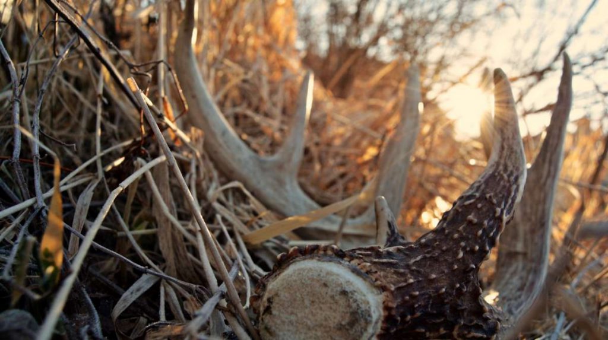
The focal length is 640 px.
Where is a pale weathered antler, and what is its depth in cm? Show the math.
Location: (534, 215)
Opposite edges: (510, 313), (566, 54)
Span in the image = √((566 - 510)² + (313 - 54)²) = 265 px
Physical span ≈ 15.0 cm
Depth = focal length · physical span / span in the image = 640 · 15.0 / 265 = 36.2 cm
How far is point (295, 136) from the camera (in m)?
0.431
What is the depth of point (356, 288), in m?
0.250
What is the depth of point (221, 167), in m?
0.412
